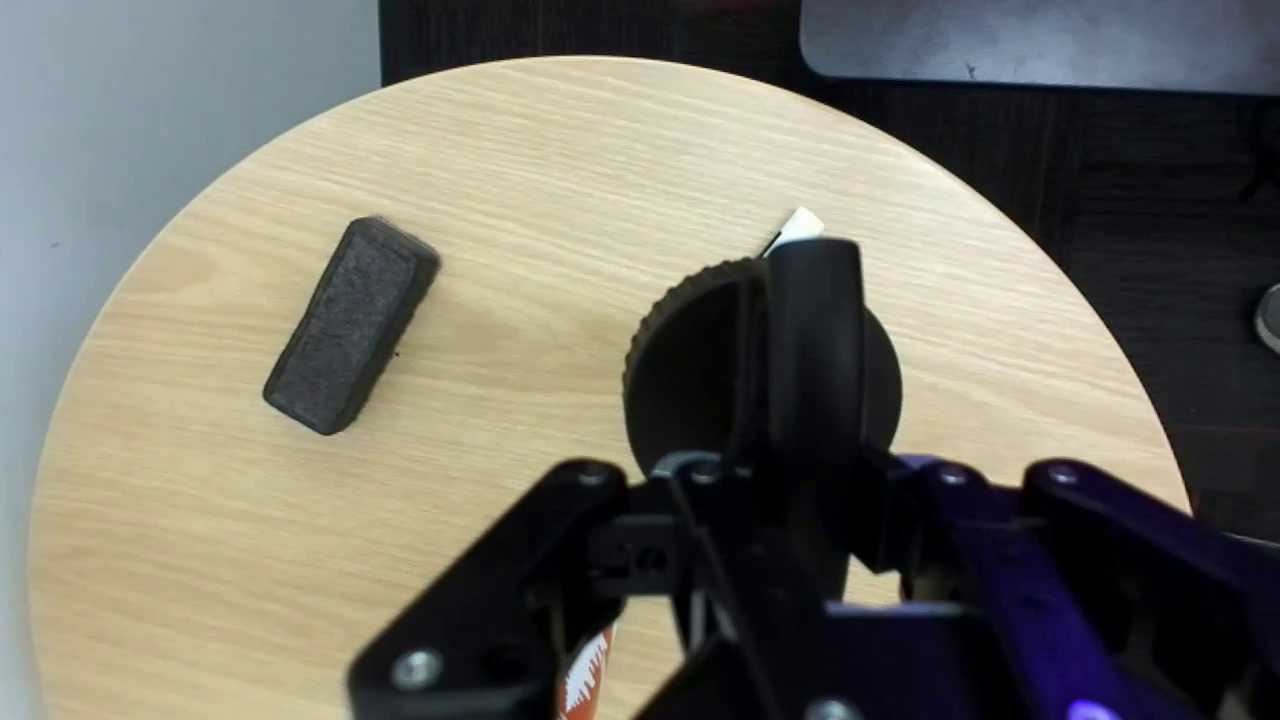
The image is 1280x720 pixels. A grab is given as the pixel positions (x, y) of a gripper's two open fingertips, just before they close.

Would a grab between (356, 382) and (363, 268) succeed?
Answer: No

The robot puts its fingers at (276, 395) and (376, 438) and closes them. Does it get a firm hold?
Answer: No

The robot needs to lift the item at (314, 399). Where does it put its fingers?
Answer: [[302, 286], [417, 362]]

